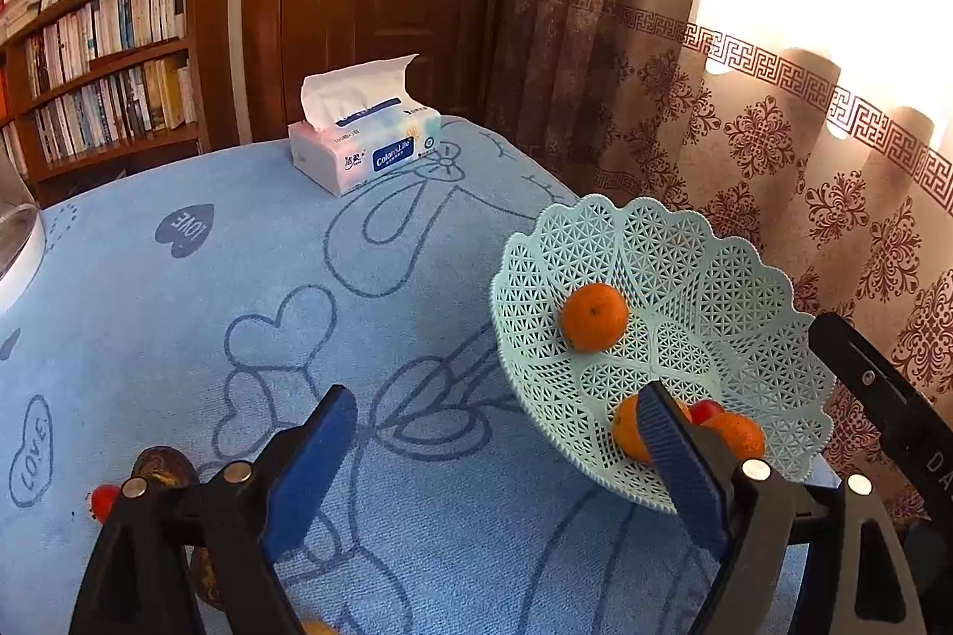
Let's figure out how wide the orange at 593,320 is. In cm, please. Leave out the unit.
4.0

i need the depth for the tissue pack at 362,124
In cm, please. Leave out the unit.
33.0

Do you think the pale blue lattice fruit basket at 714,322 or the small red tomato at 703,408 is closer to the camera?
small red tomato

